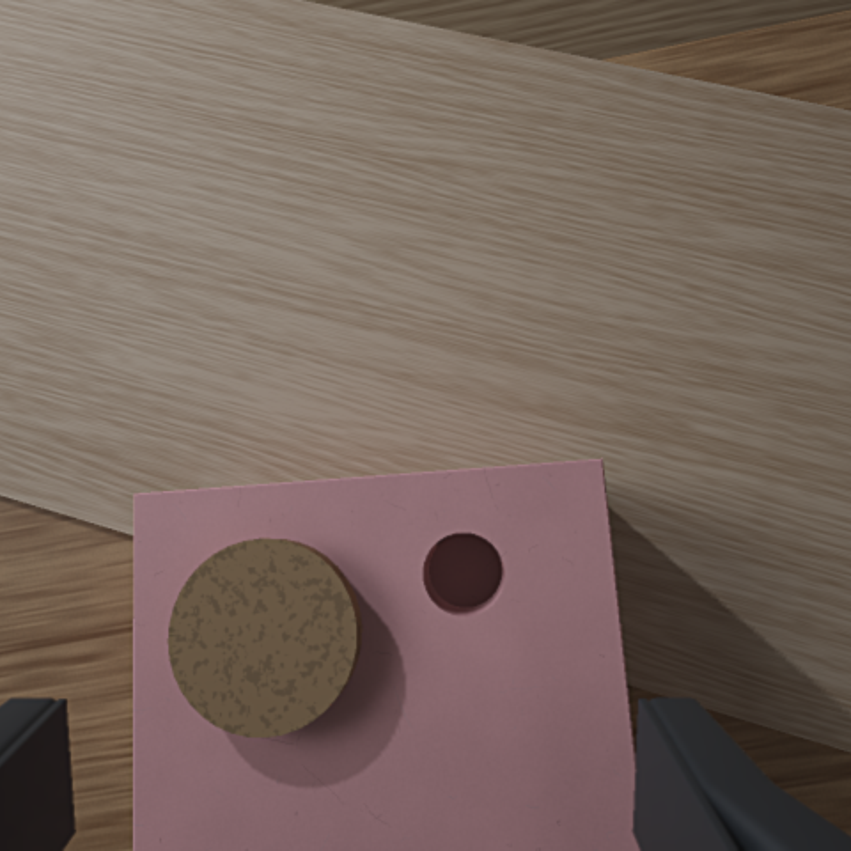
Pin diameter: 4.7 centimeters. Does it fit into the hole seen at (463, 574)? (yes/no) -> no
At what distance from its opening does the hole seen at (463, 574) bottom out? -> approx. 2.4 centimeters
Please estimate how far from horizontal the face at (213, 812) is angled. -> approx. 0 deg
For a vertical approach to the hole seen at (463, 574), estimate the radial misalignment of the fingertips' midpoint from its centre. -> approx. 2.7 centimeters
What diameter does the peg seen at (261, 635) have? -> approx. 4.9 centimeters
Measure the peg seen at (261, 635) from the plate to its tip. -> approx. 0.8 centimeters
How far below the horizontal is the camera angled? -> approx. 80 deg
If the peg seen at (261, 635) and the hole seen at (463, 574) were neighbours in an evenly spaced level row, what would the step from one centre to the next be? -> approx. 5.3 centimeters
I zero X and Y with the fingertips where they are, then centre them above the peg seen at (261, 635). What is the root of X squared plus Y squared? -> approx. 3.8 centimeters
